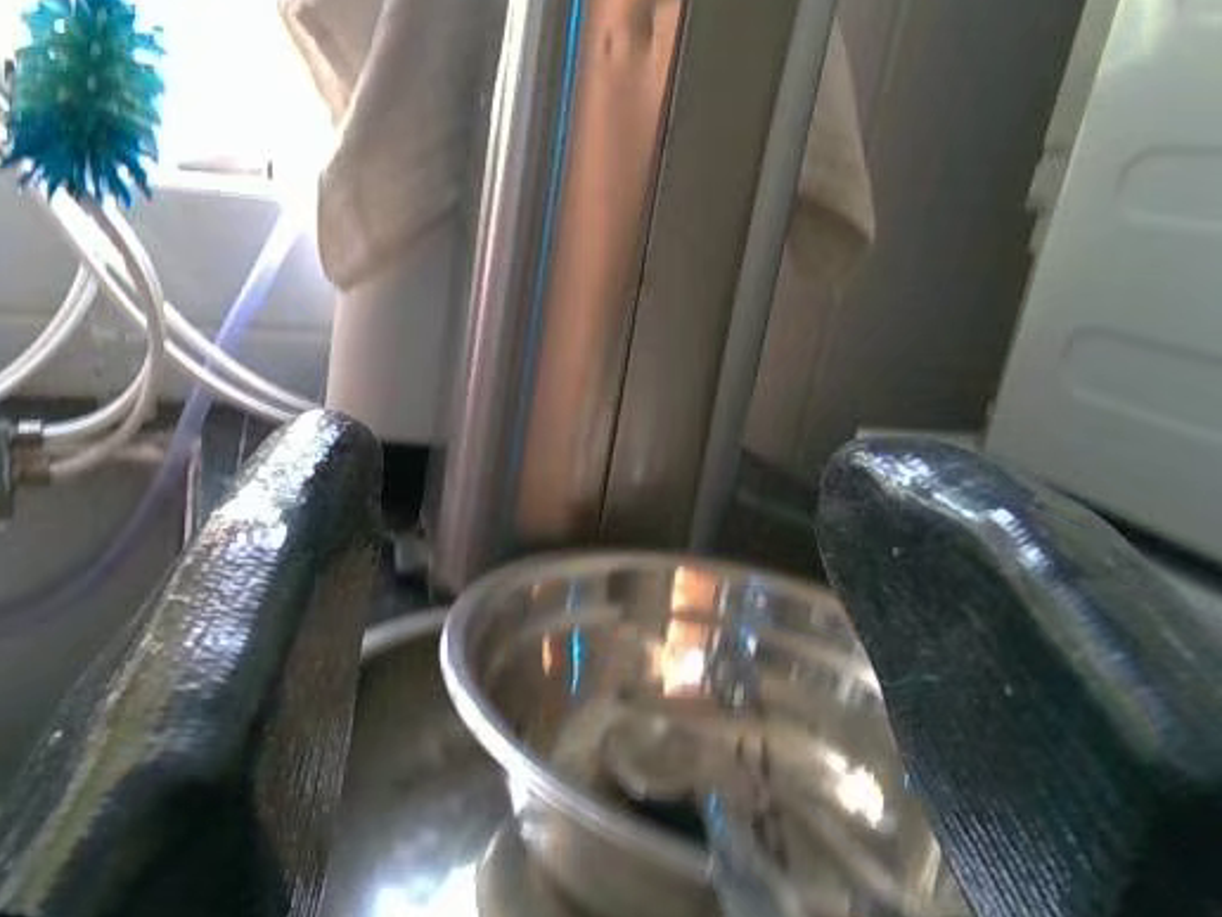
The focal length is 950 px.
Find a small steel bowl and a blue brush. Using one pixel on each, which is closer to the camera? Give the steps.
Small steel bowl: at (557, 645), depth ≈ 26.4 cm
Blue brush: at (84, 114), depth ≈ 35.5 cm
Depths: 26.4 < 35.5
Closer: small steel bowl
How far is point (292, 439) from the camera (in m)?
0.087
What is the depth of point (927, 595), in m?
0.077
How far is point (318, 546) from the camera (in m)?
0.072
